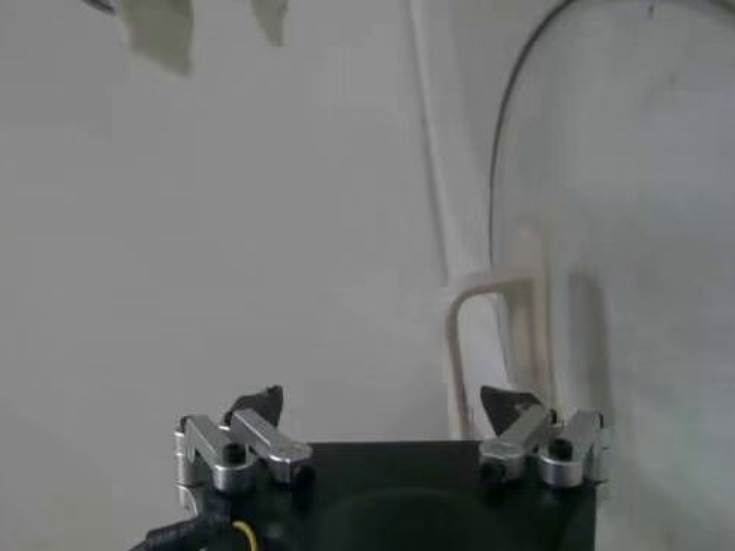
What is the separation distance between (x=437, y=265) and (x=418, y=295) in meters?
0.043

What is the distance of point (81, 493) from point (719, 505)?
69.4 centimetres

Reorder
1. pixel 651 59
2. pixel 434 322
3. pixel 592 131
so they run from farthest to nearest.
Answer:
pixel 434 322 → pixel 592 131 → pixel 651 59

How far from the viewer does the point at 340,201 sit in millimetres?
571

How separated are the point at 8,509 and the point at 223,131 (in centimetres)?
55.6

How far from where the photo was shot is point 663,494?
0.653 feet

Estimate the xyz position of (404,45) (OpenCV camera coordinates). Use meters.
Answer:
(0.040, -0.252, 0.541)

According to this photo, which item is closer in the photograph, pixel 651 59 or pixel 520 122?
pixel 651 59

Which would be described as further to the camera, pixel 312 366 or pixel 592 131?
pixel 312 366

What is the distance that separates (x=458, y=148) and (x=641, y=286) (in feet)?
0.903

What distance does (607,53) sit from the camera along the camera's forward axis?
0.609 ft

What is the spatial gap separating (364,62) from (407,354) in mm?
341

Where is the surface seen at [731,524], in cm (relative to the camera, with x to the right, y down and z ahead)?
(12.0, 8.2, 16.3)

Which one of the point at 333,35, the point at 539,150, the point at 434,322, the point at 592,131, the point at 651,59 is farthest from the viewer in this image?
the point at 434,322

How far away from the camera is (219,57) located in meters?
0.538

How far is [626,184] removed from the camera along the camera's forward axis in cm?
18.8

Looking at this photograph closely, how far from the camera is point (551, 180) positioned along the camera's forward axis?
0.816 feet

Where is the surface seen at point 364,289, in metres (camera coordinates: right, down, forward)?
(-0.004, 0.017, 0.590)

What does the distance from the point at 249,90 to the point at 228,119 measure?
0.039 metres

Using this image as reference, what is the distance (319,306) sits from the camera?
0.591 metres

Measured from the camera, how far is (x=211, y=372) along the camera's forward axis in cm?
59.9

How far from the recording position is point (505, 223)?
325 millimetres

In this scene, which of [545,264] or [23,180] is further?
[23,180]
